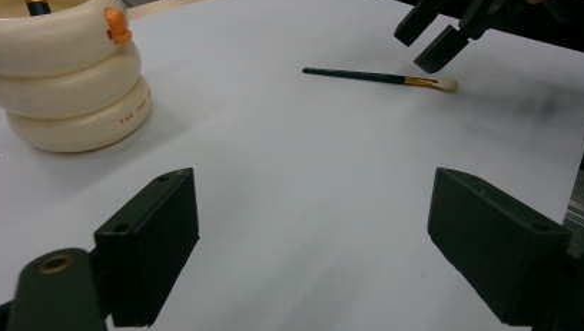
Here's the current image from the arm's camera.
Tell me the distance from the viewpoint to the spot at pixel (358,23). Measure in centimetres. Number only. 45.0
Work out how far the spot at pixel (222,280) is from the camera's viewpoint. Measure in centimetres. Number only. 17.7
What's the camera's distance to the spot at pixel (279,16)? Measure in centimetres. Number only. 44.8
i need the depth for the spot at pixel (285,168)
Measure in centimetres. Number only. 24.2
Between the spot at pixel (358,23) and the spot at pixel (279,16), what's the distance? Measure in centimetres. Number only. 11.5
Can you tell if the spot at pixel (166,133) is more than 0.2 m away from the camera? Yes
